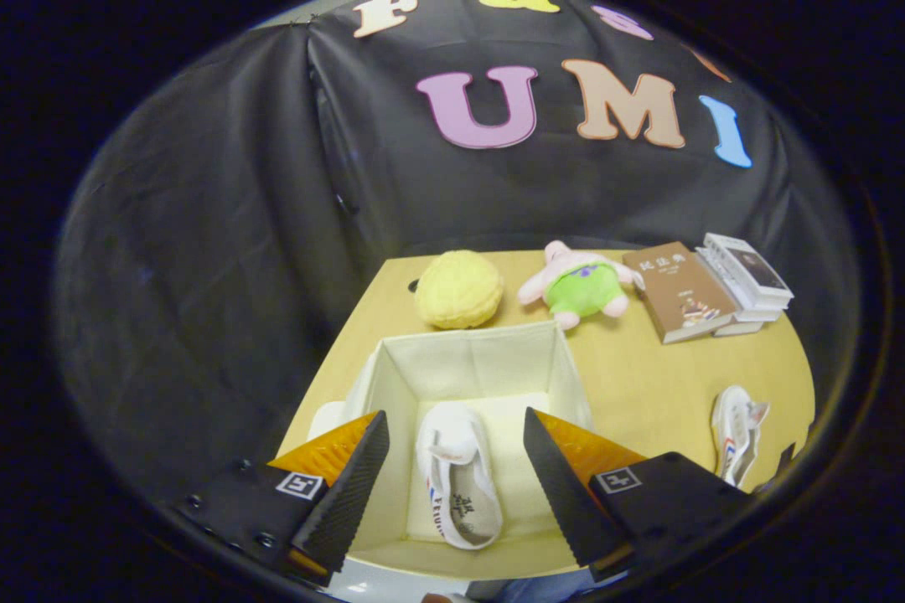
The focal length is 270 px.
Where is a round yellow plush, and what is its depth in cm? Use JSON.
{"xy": [458, 289], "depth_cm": 46.9}
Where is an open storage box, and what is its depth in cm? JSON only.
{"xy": [561, 369], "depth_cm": 25.9}
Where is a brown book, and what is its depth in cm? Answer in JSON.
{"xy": [682, 291], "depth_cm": 40.8}
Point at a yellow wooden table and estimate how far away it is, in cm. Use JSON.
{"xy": [655, 377], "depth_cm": 34.4}
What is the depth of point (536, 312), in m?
0.496
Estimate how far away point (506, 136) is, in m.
0.587
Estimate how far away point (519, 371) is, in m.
0.319
